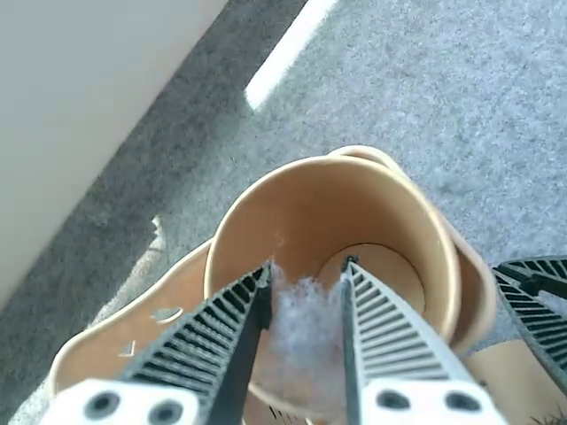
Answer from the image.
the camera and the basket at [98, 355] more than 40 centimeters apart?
No
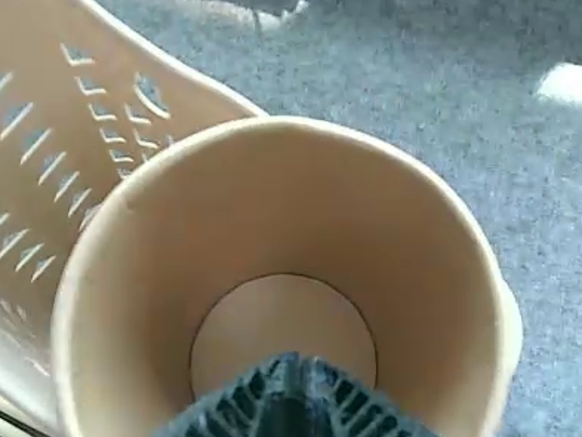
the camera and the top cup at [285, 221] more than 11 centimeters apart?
Yes
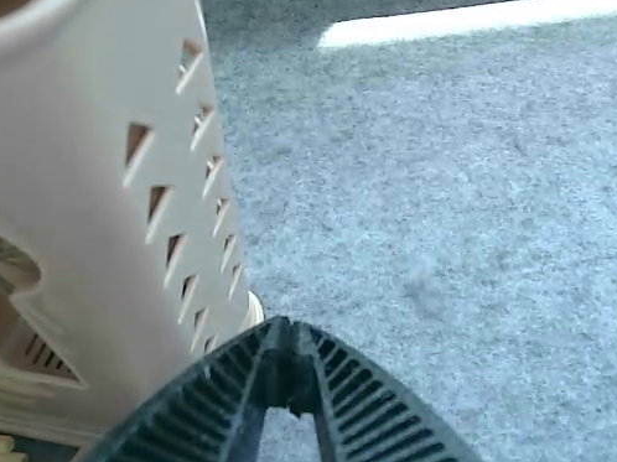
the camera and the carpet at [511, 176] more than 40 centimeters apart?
No
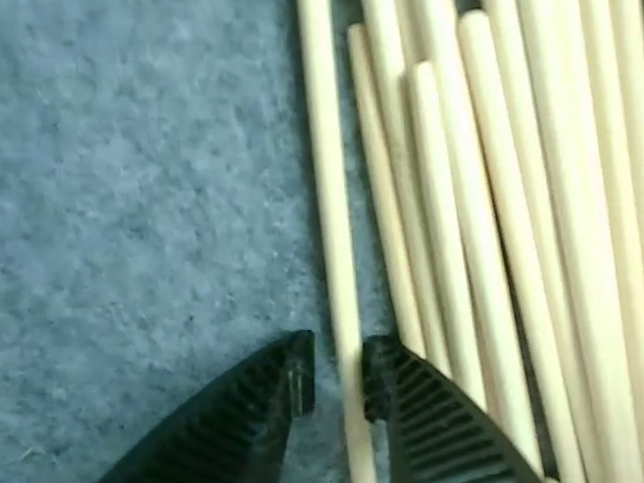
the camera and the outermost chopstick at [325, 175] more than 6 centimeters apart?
Yes
